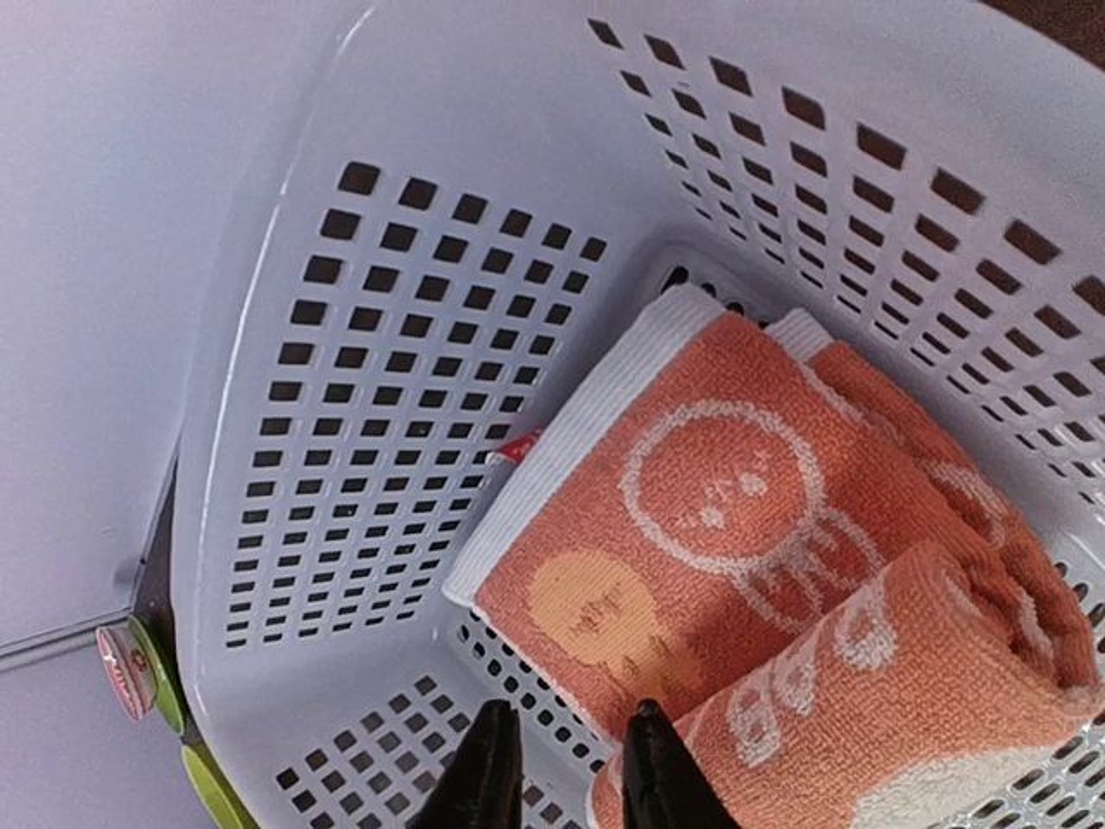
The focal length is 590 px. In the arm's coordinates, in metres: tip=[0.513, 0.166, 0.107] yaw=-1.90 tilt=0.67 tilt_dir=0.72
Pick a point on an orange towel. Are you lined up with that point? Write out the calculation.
Orange towel: pixel (703, 501)
Going straight down, the gripper lands at: (705, 600)
Error right in the image ≈ -0.001 m
Error up in the image ≈ 0.027 m
Image right, in the arm's axes = (cos(yaw), sin(yaw)) = (cos(-1.90), sin(-1.90)) = (-0.323, -0.946)
Image up, in the arm's axes = (-sin(yaw), cos(yaw)) = (0.946, -0.323)
Move = error right × image right + error up × image up = -0.001 × (-0.323, -0.946) + 0.027 × (0.946, -0.323) = (0.026, -0.008) m
Target = tip + move = (0.513, 0.166) + (0.026, -0.008) = (0.539, 0.158) m
Length of the move = √(0.026² + (-0.008)²) = 0.027 m
Lined up (within 0.02 m)? 0.027 ≥ 0.02, so no
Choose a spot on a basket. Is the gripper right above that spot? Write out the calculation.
Basket: pixel (489, 177)
Going straight down, the gripper lands at: (705, 600)
Error right in the image ≈ -0.033 m
Error up in the image ≈ 0.102 m
Image right, in the arm's axes = (cos(yaw), sin(yaw)) = (cos(-1.90), sin(-1.90)) = (-0.323, -0.946)
Image up, in the arm's axes = (-sin(yaw), cos(yaw)) = (0.946, -0.323)
Move = error right × image right + error up × image up = -0.033 × (-0.323, -0.946) + 0.102 × (0.946, -0.323) = (0.107, -0.002) m
Target = tip + move = (0.513, 0.166) + (0.107, -0.002) = (0.620, 0.164) m
Length of the move = √(0.107² + (-0.002)²) = 0.107 m
Lined up (within 0.02 m)? 0.107 ≥ 0.02, so no
